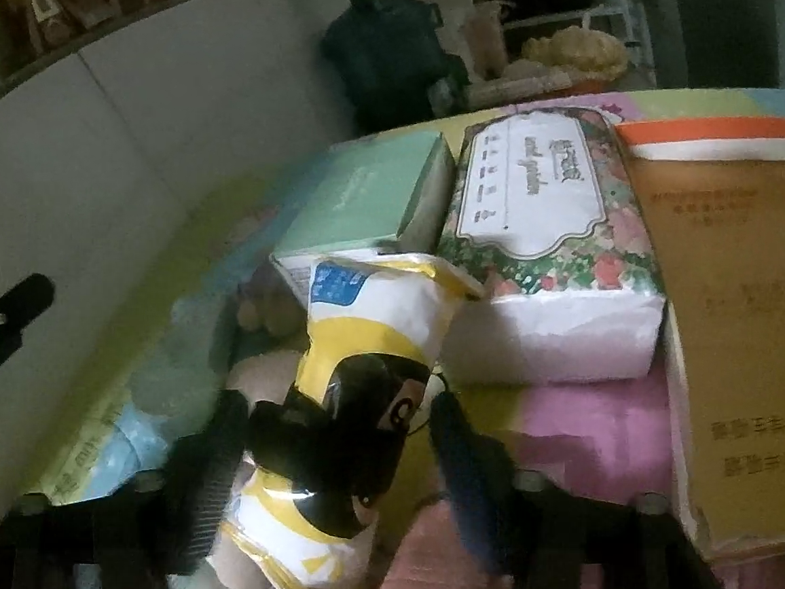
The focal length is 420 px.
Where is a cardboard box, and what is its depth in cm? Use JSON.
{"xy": [379, 198], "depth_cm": 17.3}
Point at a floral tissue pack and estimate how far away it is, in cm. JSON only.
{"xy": [542, 220], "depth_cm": 13.4}
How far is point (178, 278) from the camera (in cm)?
37.3
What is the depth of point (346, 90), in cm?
92.5
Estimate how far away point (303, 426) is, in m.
0.101
